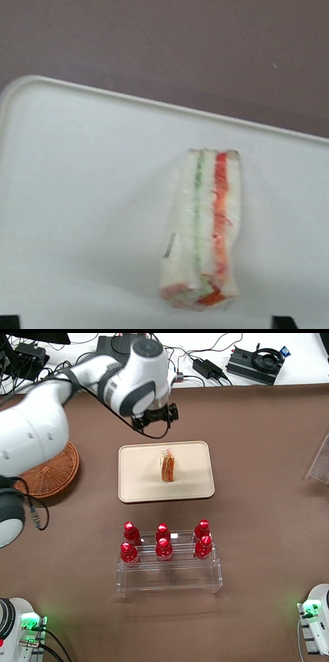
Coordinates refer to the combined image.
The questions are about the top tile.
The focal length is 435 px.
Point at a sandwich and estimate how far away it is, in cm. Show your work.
Pixel: (206, 227)
Opposite edges: (198, 309), (204, 149)
Apparent span = √((204 - 198)² + (309 - 149)²) = 160 px
Physical span ≈ 14.7 cm
Depth = focal length × physical span / apparent span = 435 × 14.7 / 160 = 40.0 cm
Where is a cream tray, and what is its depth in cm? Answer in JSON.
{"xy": [66, 201], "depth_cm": 39.6}
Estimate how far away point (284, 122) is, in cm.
40.4
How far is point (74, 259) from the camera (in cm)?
39.8
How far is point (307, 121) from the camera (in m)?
0.404
